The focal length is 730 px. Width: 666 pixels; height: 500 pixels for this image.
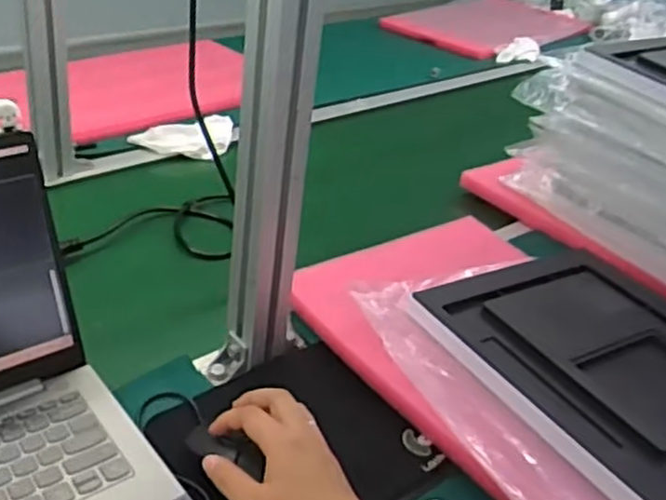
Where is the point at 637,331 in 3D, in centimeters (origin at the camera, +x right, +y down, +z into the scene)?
(28.2, 7.5, 70.9)

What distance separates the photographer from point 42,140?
92.2cm

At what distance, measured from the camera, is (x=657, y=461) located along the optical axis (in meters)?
0.577

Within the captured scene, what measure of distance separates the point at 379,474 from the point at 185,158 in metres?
0.600

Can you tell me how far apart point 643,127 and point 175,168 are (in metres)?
0.593

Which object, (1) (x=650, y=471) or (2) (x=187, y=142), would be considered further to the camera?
(2) (x=187, y=142)

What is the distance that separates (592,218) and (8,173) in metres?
0.665

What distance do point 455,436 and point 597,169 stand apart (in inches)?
16.87

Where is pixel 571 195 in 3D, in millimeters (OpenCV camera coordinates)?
(293, -67, 929)

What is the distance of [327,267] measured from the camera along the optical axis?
0.750m

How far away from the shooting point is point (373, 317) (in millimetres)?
696

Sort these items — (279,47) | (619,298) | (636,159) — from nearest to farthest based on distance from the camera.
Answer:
1. (279,47)
2. (619,298)
3. (636,159)

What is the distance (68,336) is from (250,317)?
0.158m

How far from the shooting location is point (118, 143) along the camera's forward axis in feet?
3.460

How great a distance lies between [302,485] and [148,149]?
0.678 m

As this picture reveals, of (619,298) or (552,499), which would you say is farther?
(619,298)

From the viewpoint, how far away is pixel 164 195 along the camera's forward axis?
37.69 inches

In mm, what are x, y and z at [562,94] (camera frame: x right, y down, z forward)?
(284, -194, 932)

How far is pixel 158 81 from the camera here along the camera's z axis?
1307 millimetres

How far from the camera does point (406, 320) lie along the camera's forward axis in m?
0.713

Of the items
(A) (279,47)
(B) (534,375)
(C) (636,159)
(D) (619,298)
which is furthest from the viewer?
(C) (636,159)

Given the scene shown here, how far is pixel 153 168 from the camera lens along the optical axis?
1.015 metres

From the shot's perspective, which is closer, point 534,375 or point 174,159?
point 534,375
